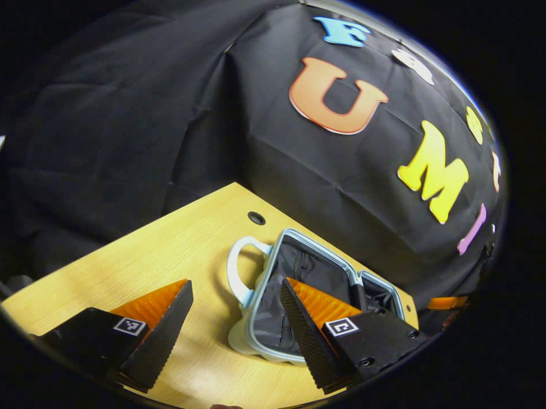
distance between the spot at <187, 124> and the spot at <185, 190> (centimeters) = 26.2
viewer distance to the spot at <187, 124> (centimeters) = 45.9
depth at the spot at <185, 190> (centimeters) = 57.7
measured depth of the spot at <380, 232> (centimeters) = 53.4
the spot at <324, 249> ↔ the spot at <327, 139> distance (centimeters) = 33.6
camera depth of the spot at <95, 251> (centimeters) = 13.2
